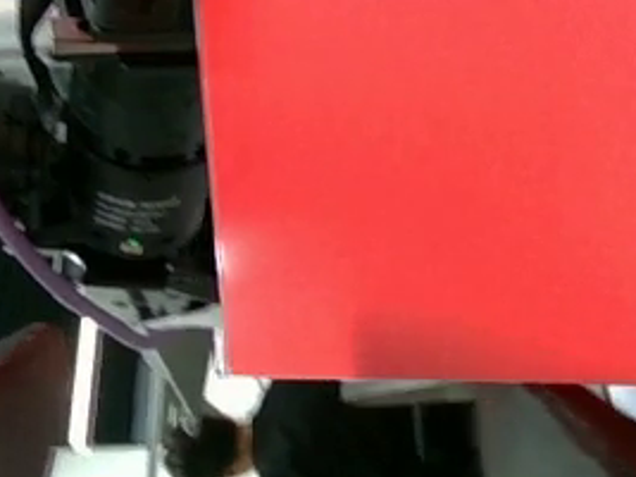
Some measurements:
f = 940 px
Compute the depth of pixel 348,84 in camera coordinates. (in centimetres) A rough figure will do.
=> 17 cm
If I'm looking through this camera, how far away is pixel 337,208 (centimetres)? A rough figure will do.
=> 18 cm
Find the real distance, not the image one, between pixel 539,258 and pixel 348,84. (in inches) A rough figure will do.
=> 2 in
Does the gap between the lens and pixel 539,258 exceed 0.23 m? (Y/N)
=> N
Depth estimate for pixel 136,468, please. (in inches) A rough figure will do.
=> 124 in
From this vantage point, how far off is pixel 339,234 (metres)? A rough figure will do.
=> 0.18 m
